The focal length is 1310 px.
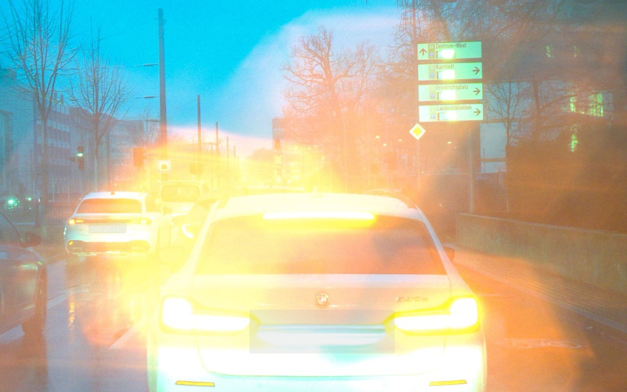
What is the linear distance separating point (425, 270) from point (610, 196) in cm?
1811

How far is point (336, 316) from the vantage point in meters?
6.33

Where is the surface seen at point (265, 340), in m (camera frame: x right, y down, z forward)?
(-0.23, 0.70, 6.36)

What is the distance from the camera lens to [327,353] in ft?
20.9

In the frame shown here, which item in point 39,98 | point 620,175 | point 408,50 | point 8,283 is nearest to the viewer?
point 8,283

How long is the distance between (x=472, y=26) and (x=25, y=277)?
32.7 m

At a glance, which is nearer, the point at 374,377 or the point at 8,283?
the point at 374,377

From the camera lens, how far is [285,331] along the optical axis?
6338 millimetres

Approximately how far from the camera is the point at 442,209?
21.0 feet

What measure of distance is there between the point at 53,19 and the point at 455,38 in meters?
14.7

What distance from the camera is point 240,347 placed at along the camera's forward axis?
20.6 feet

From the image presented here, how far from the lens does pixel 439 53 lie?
118 ft

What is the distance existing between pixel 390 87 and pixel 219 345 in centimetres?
3004

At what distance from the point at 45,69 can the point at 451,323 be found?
2934 cm

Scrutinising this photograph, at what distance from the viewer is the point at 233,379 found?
20.7 feet

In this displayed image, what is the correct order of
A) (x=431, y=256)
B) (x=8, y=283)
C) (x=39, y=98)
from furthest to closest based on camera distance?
(x=39, y=98), (x=8, y=283), (x=431, y=256)

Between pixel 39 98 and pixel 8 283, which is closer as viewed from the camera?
pixel 8 283

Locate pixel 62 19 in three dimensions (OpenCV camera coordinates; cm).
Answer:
(-656, -458, 3412)

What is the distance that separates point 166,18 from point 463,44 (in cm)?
2750

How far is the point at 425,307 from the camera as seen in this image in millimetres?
6362

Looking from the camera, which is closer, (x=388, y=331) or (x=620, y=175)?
(x=388, y=331)

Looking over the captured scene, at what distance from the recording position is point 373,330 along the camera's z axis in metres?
6.37

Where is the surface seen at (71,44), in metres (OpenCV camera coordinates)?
(-6.30, -3.92, 34.01)
